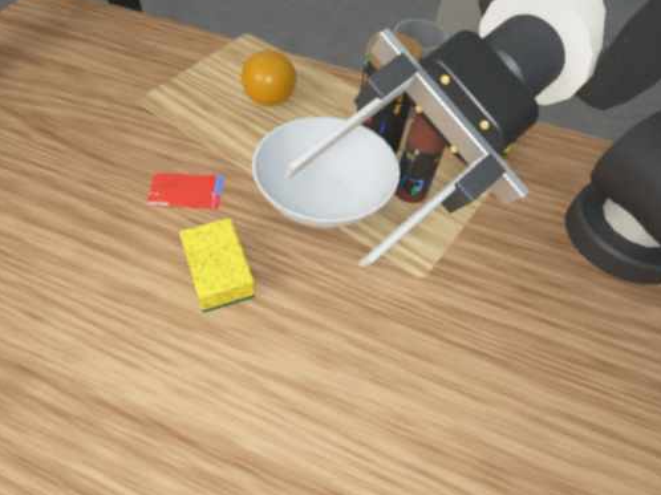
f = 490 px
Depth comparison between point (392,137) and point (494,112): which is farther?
Point (392,137) sits farther back.
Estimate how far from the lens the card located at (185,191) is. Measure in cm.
Its depth is about 58.2 cm.
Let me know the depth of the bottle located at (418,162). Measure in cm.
It's 55.1 cm away.
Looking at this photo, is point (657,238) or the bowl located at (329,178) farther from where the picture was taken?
Looks like the bowl located at (329,178).
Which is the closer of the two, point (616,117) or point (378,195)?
Point (378,195).
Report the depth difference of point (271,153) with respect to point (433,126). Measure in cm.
The gap is 26.6 cm.
